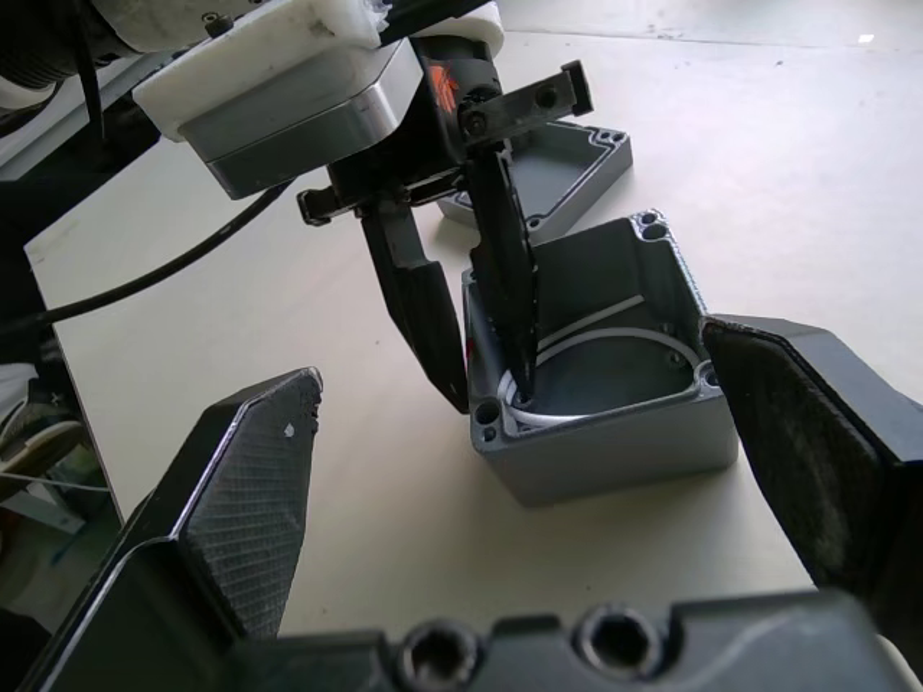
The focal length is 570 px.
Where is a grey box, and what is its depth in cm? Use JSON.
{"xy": [658, 424], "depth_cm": 15.1}
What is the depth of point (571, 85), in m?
0.141
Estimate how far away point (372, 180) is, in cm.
16.1
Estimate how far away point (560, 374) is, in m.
0.218
